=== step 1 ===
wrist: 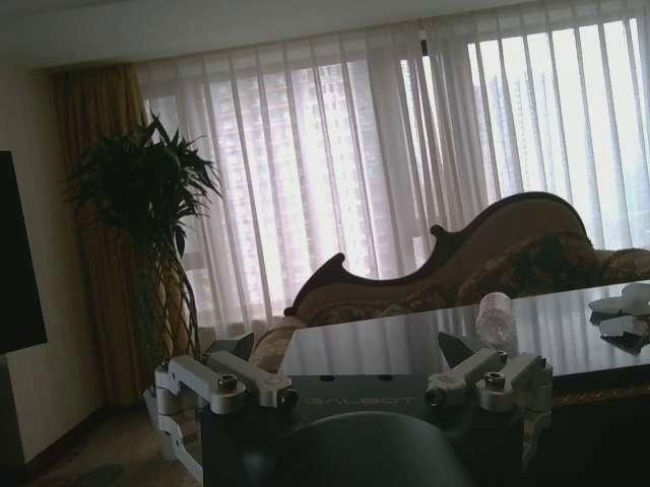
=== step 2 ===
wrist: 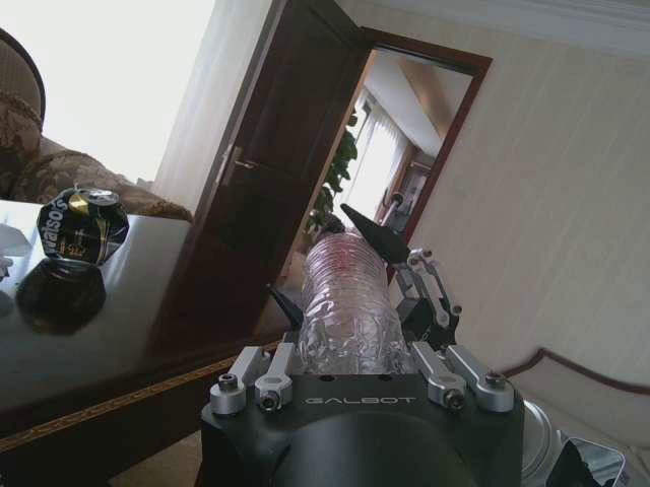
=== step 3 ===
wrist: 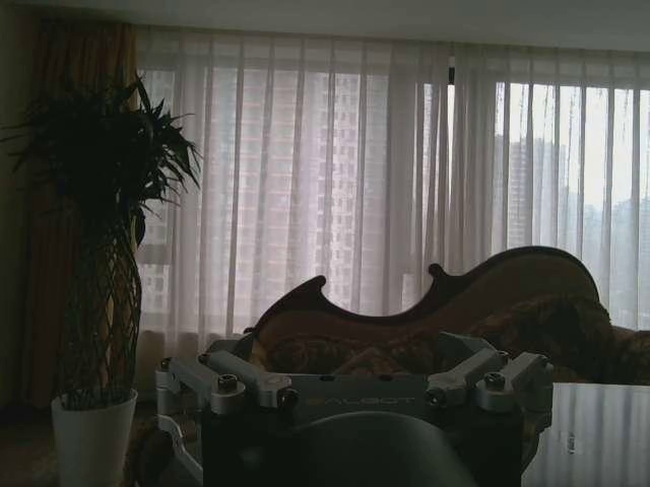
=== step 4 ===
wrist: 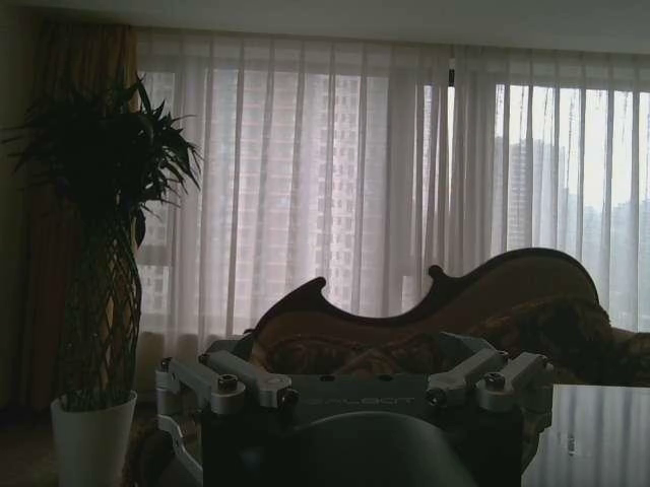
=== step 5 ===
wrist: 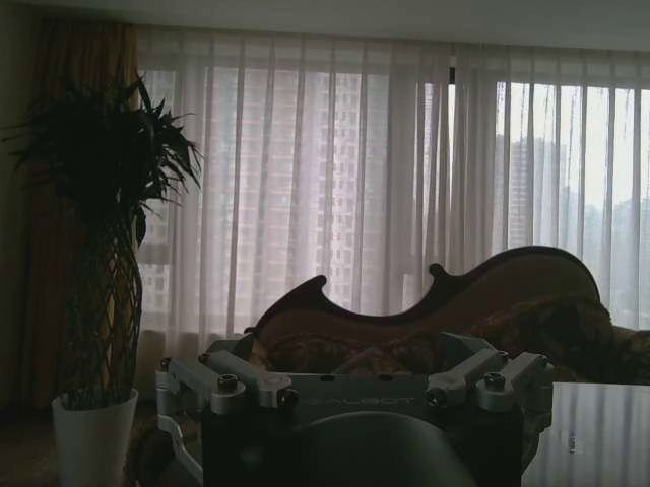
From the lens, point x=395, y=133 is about 2.47 metres away.
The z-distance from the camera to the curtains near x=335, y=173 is 2.45 metres.
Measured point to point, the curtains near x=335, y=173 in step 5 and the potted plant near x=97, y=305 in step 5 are 1.46 metres apart.
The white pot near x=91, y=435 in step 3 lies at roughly 1.56 metres from the camera.
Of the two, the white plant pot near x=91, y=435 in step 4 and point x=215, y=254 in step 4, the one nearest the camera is the white plant pot near x=91, y=435 in step 4.
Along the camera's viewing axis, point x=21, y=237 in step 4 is 2.22 metres out.
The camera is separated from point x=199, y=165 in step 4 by 2.27 metres.
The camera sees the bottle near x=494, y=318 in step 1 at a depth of 0.69 metres.
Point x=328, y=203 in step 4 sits 2.45 metres from the camera.
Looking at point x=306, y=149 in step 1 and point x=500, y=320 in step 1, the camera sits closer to point x=500, y=320 in step 1.
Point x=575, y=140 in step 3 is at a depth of 2.51 metres.
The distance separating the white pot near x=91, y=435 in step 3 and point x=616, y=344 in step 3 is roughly 2.11 metres.
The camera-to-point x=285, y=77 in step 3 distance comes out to 2.45 metres.
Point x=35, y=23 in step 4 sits 2.24 metres from the camera.
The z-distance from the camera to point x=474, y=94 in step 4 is 2.52 metres.
